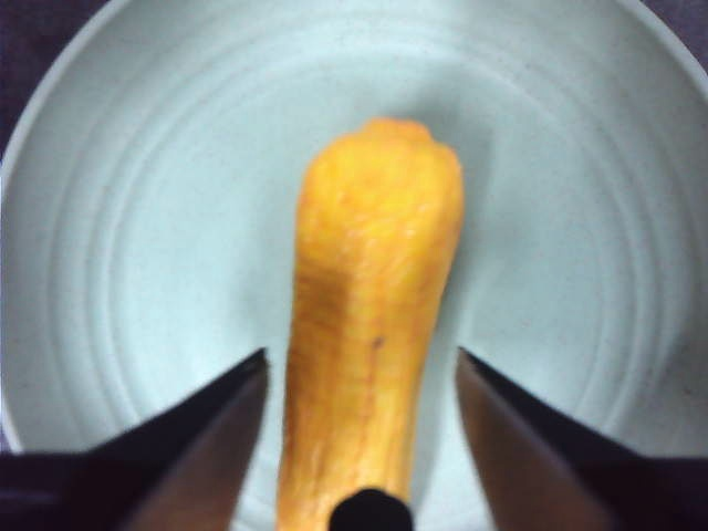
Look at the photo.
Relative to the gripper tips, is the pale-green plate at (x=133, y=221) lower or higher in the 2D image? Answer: Higher.
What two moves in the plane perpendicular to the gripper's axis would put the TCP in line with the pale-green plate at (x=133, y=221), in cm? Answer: Left by 6.8 cm; up by 3.0 cm.
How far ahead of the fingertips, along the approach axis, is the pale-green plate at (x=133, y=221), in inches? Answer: About 1.1 in.
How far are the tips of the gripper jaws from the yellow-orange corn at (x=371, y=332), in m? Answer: About 0.024 m.
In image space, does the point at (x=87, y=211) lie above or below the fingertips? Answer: Above.
